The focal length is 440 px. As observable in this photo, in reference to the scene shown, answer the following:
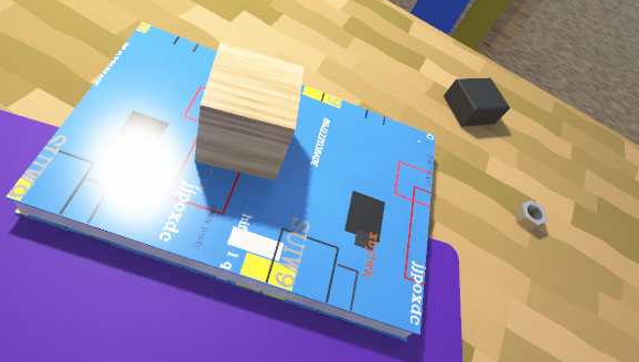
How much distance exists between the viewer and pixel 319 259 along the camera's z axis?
0.243 metres

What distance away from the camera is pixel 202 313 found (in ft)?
0.736

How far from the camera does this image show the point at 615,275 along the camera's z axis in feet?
1.090

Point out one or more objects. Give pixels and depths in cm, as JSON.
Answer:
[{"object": "book", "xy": [236, 223], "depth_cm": 24.0}, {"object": "nut", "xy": [530, 215], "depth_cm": 32.5}]

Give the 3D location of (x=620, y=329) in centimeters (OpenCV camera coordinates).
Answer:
(21.1, 10.4, 30.5)

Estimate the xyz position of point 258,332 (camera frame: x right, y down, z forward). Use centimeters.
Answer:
(-3.2, 8.1, 22.8)

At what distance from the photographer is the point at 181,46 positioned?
0.301 meters

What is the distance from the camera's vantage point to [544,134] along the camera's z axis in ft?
1.322

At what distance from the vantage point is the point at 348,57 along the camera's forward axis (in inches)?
14.90

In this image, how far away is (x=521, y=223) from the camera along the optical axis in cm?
32.9

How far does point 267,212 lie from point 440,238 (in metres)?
0.127

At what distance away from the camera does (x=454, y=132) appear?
0.366m
